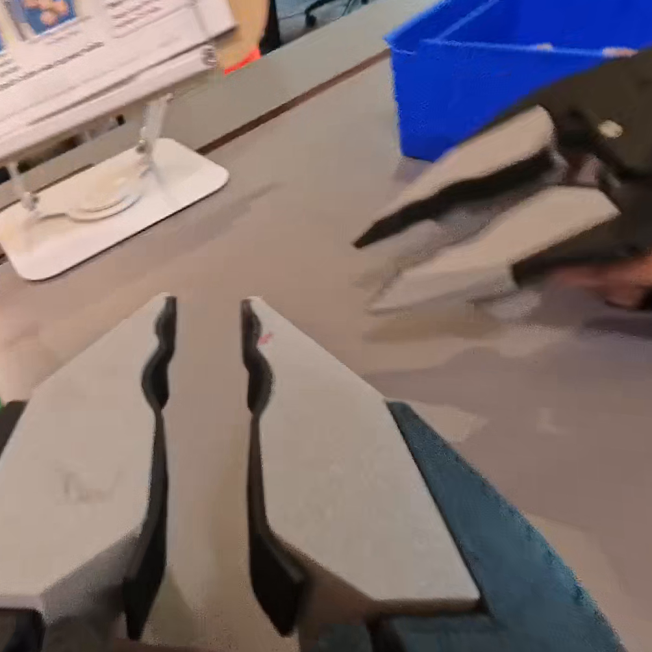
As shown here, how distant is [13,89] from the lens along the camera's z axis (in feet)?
1.085

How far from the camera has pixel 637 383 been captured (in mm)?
320

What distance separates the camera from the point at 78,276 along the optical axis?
42.5 centimetres

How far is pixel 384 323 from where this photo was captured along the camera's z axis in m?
0.362

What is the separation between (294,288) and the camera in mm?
394

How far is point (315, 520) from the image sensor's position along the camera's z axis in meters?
0.073

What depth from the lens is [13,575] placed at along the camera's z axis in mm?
57

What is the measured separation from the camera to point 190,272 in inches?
16.44

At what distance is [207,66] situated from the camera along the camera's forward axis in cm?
40.1
